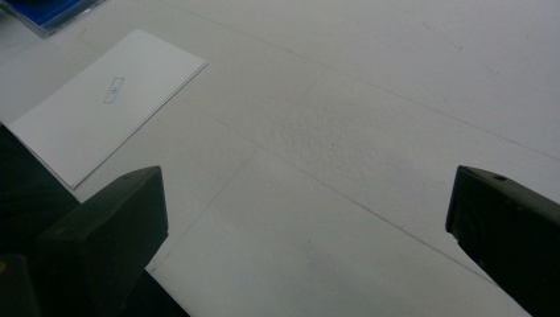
Prompt: Quick one: depth of the card at (105, 99)?
[A] 0.253m
[B] 0.140m
[C] 0.077m
Response: [A] 0.253m

Prompt: Tell me if point (385, 53) is nearer to the camera than 0.5m.
[A] Yes
[B] No
Response: [A] Yes

Prompt: How far is point (292, 81) from me, looking through this camera?
[A] 0.237m
[B] 0.112m
[C] 0.345m
[D] 0.163m
Response: [A] 0.237m

Prompt: What distance is there between the card at (105, 99) and point (274, 281)?
[A] 0.215m
[B] 0.098m
[C] 0.145m
Response: [A] 0.215m

Prompt: Report the point-to-point distance between point (435, 140) and point (398, 61).
[A] 0.054m
[B] 0.036m
[C] 0.117m
[D] 0.079m
Response: [D] 0.079m

Prompt: how much further back is point (274, 281) compared to point (526, 293)
[A] 0.161m
[B] 0.274m
[C] 0.095m
[D] 0.056m
Response: [C] 0.095m

Prompt: Answer this for the image: point (398, 61) closer to the camera than point (435, 140)?
[A] No
[B] Yes
Response: [A] No

Prompt: How far into the scene is point (531, 86), counting from the camera?
[A] 0.098m
[B] 0.208m
Response: [B] 0.208m

